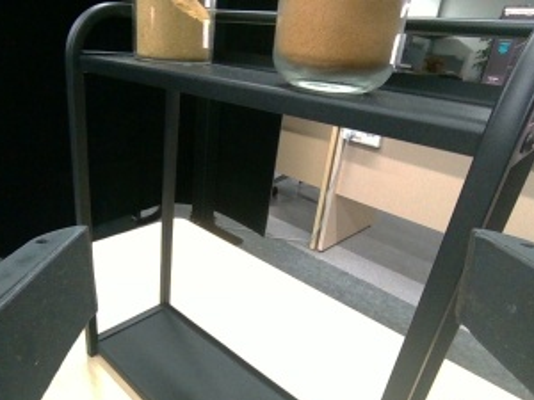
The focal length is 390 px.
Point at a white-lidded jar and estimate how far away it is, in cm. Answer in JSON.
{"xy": [339, 41], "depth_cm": 14.1}
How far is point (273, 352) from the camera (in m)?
0.400
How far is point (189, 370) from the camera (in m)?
0.353
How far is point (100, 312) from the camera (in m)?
0.428
